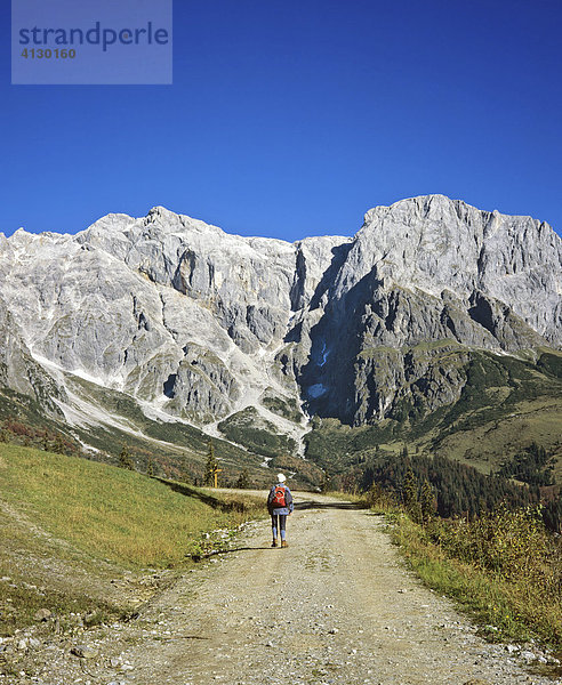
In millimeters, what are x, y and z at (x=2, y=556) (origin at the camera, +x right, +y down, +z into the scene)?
(-9193, 7079, 16781)

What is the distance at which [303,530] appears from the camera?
29359 mm

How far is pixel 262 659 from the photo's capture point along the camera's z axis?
9805mm

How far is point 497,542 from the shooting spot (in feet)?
59.7

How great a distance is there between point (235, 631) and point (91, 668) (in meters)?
3.41

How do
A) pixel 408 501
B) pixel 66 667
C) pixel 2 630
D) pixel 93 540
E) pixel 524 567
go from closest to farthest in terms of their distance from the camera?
pixel 66 667, pixel 2 630, pixel 524 567, pixel 93 540, pixel 408 501

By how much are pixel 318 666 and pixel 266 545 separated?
53.4ft

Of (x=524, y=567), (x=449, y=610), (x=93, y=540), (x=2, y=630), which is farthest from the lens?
(x=93, y=540)

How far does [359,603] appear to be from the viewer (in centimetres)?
1405

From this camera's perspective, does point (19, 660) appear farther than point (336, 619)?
No

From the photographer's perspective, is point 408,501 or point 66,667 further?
point 408,501

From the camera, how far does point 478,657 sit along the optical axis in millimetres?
9844

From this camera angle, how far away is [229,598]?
15102 mm

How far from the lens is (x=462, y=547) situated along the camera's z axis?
20438mm

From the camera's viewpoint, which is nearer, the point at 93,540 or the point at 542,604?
the point at 542,604

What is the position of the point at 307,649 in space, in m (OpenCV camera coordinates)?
(0.55, 6.29, 10.41)

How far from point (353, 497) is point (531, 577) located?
39674 millimetres

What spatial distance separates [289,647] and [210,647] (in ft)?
5.49

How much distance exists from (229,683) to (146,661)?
225 centimetres

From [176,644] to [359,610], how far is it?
194 inches

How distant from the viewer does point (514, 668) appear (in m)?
9.16

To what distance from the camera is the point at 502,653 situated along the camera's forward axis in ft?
32.8

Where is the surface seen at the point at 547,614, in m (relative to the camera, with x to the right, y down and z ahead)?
(6.11, 6.24, 11.63)
